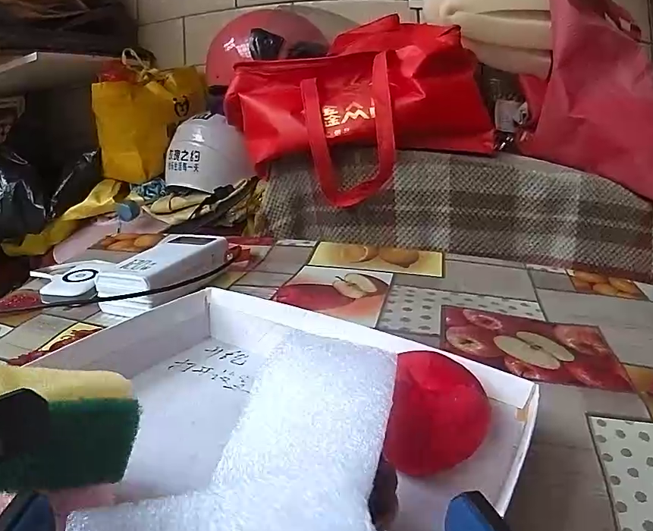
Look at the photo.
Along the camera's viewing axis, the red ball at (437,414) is 195 millimetres out.
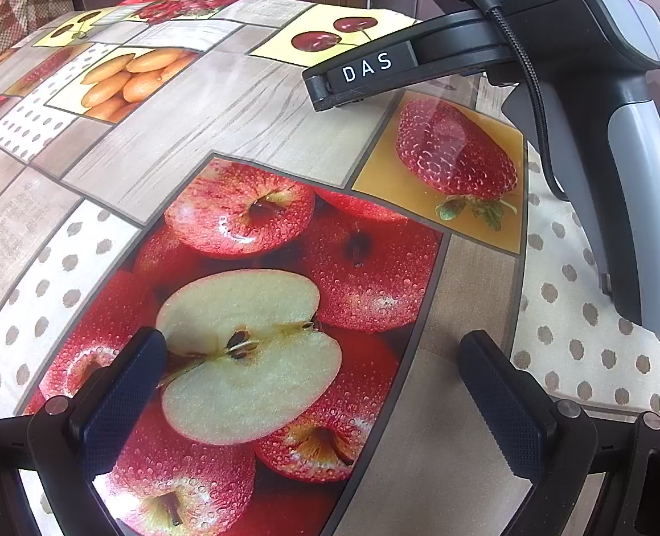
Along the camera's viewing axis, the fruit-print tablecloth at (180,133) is 174 millimetres out.
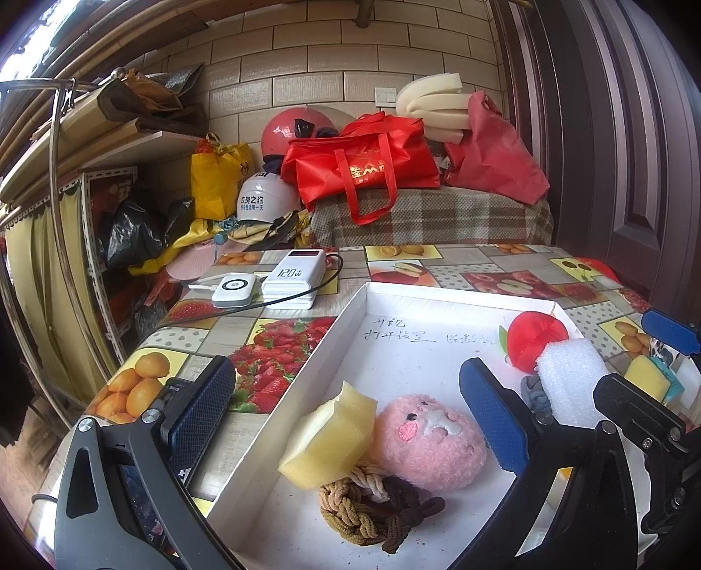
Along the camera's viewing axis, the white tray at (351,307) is 280 millimetres out.
